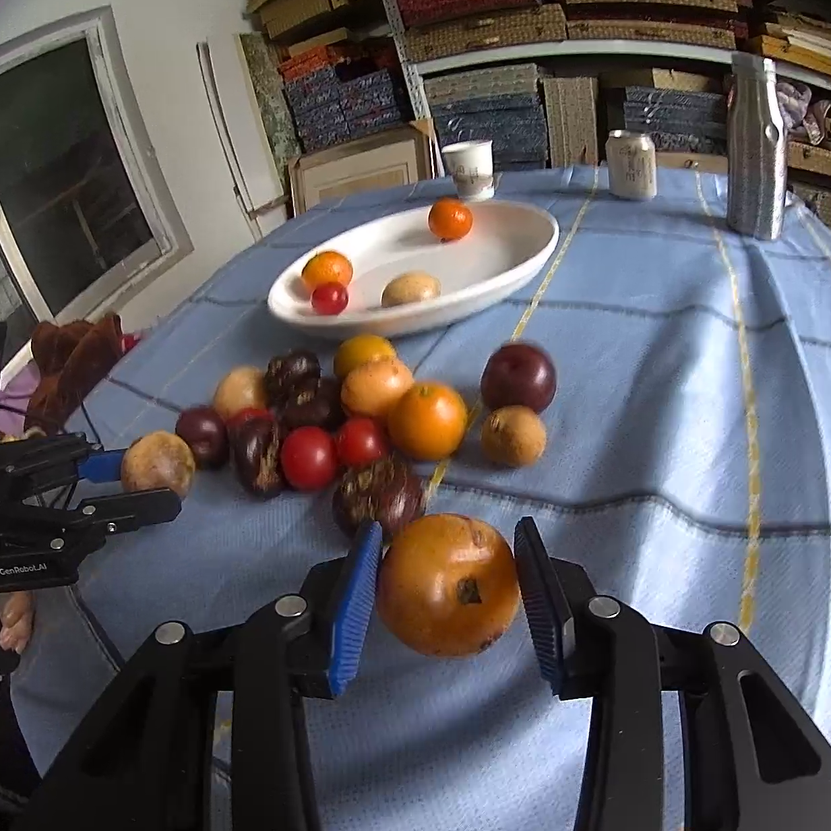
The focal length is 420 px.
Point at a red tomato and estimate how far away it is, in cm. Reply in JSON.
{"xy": [310, 458], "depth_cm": 19.4}
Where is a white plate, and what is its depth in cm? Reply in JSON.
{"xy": [508, 245], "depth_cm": 36.0}
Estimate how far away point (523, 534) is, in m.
0.107
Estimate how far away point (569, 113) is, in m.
1.037
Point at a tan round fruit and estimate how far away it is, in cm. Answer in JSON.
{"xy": [512, 434], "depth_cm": 17.8}
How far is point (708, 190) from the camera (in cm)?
44.3
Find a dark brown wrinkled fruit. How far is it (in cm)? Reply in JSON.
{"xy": [385, 492], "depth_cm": 17.0}
